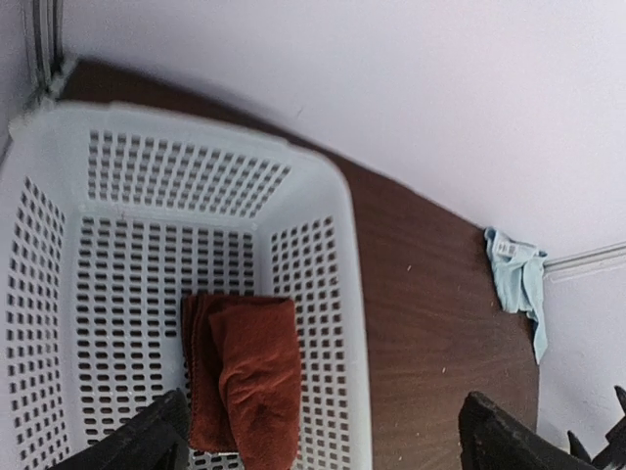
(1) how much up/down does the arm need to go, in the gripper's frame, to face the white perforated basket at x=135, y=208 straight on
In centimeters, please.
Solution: 0.8 cm up.
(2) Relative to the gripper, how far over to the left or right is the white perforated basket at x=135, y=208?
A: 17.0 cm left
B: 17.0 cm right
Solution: A
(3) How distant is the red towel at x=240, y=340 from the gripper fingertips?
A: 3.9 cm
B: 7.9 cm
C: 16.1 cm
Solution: C
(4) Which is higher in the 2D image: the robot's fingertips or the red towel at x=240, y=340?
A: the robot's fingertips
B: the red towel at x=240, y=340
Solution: B
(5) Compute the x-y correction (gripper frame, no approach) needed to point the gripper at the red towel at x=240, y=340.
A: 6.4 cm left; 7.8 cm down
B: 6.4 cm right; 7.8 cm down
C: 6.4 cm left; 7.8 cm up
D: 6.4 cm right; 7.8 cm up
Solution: A
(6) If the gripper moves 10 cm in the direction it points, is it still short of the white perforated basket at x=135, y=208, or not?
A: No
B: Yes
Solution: B
